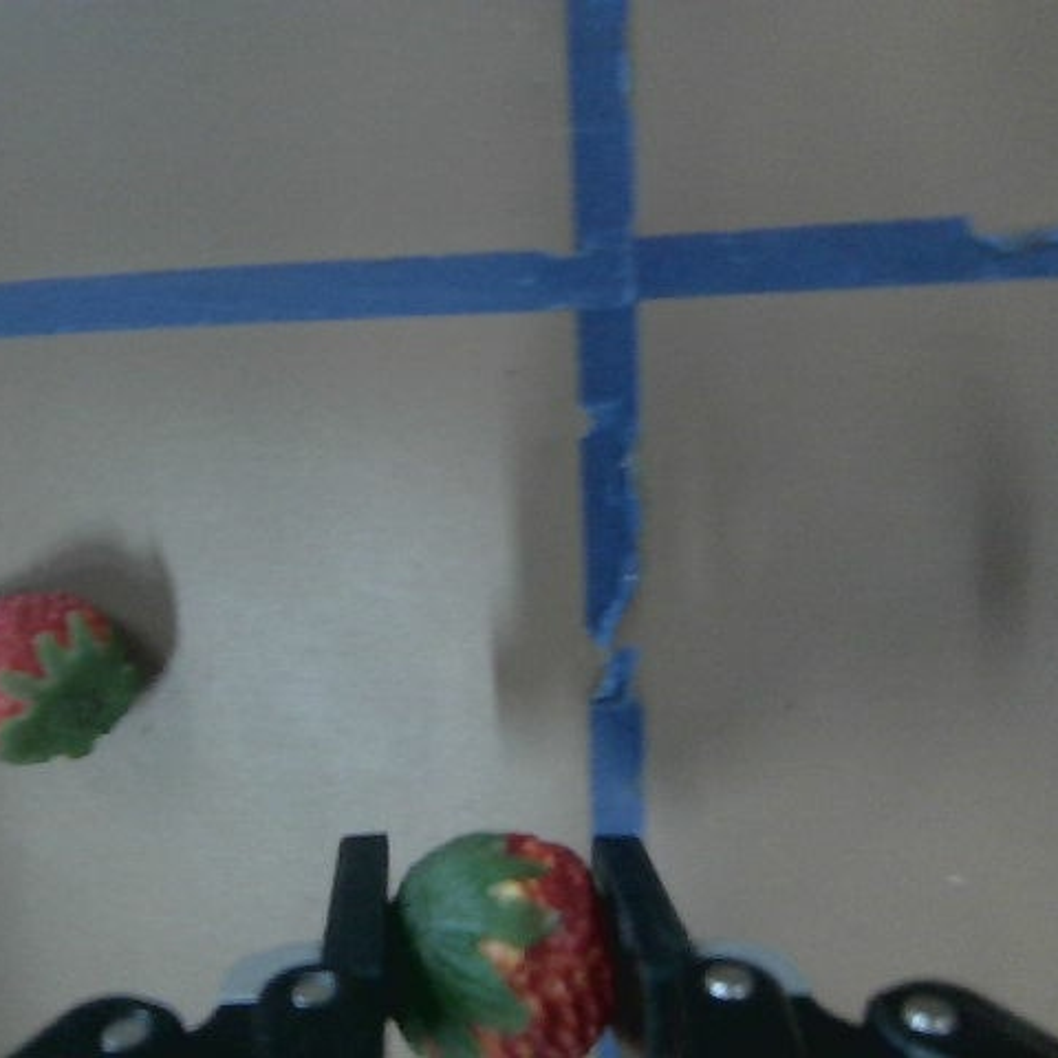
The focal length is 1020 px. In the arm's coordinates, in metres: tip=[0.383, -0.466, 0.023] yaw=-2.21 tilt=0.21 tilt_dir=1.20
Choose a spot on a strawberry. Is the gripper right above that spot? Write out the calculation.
Strawberry: pixel (501, 948)
Spot straight below the gripper: (490, 900)
Offset right in the picture ≈ 0.006 m
Offset up in the picture ≈ 0.013 m (measured in the arm's xy plane; from this camera angle, the point appears below the landing spot)
Picture right, in the arm's axes = (cos(yaw), sin(yaw)) = (cos(-2.21), sin(-2.21)) = (-0.597, -0.803)
Picture up, in the arm's axes = (-sin(yaw), cos(yaw)) = (0.803, -0.597)
Move = offset right × picture right + offset up × picture up = 0.006 × (-0.597, -0.803) + 0.013 × (0.803, -0.597) = (0.007, -0.013) m
Goal = tip + move = (0.383, -0.466) + (0.007, -0.013) = (0.390, -0.479) m
Distance to move = √(0.007² + (-0.013)²) = 0.015 m
Lined up (within 0.02 m)? 0.015 < 0.02, so yes
